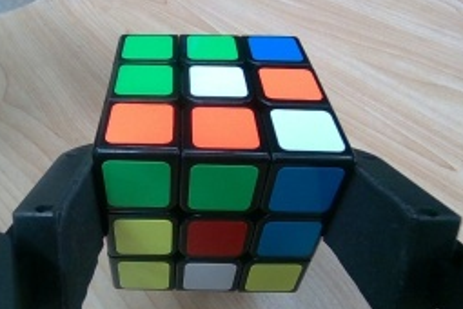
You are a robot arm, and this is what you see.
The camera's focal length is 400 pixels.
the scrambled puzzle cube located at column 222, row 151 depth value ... 7 centimeters.
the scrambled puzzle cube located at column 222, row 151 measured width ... 5 centimeters.
